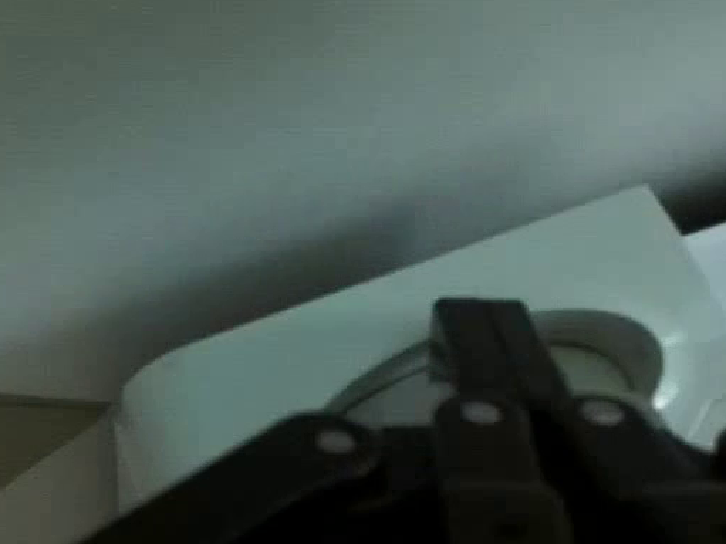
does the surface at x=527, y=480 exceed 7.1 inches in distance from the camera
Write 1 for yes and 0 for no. 0
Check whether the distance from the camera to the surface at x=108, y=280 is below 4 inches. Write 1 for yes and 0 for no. 0
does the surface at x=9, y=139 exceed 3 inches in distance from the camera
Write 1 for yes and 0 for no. 1
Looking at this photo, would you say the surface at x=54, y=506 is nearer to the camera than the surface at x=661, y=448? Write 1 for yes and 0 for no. 0
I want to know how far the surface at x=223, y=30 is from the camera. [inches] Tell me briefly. That's 5.3 inches.
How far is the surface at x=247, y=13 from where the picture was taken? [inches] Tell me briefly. Estimated at 5.3 inches.
